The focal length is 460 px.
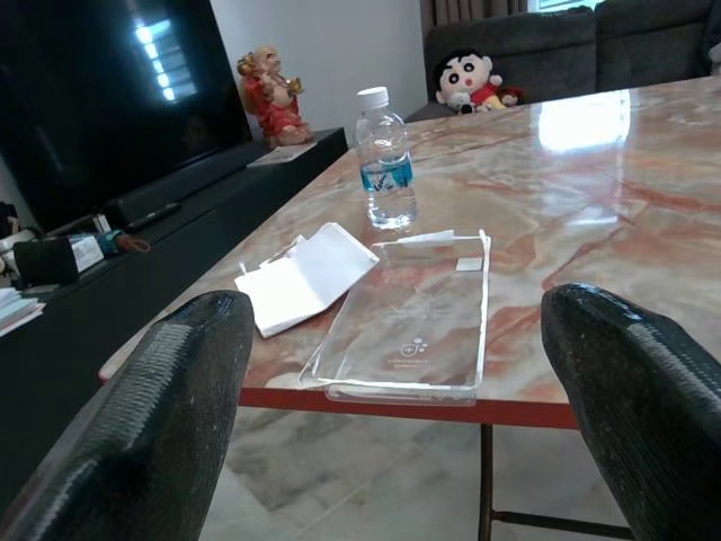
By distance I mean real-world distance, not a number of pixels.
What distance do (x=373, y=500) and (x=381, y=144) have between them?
87.0 centimetres

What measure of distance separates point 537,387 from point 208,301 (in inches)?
8.29

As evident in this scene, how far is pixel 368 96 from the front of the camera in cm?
43.6

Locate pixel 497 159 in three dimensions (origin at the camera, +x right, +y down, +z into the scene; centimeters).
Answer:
(18.7, -15.6, 63.5)

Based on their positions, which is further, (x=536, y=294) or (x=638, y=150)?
(x=638, y=150)

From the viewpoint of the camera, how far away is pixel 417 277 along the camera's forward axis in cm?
38.5

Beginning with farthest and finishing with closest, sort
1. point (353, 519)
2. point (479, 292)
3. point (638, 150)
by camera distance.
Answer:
point (353, 519), point (638, 150), point (479, 292)

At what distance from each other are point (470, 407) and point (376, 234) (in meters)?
0.26

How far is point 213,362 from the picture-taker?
0.08m

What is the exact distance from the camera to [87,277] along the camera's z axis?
102.4 centimetres

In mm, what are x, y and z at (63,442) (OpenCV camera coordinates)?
(-36, 20, 55)

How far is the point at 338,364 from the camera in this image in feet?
0.99

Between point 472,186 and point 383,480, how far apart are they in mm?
797

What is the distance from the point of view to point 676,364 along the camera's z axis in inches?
2.54

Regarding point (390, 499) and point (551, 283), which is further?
point (390, 499)

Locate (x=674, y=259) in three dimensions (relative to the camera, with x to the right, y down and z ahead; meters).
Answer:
(0.225, -0.009, 0.329)

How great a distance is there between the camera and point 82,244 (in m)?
1.05

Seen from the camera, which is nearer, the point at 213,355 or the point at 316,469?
the point at 213,355

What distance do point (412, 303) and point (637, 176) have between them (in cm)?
30.9

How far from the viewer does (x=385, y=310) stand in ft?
1.15

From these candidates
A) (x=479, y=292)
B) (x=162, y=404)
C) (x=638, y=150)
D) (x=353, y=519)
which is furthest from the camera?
(x=353, y=519)

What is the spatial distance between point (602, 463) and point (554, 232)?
13.93 inches

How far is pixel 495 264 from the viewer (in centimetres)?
37.6
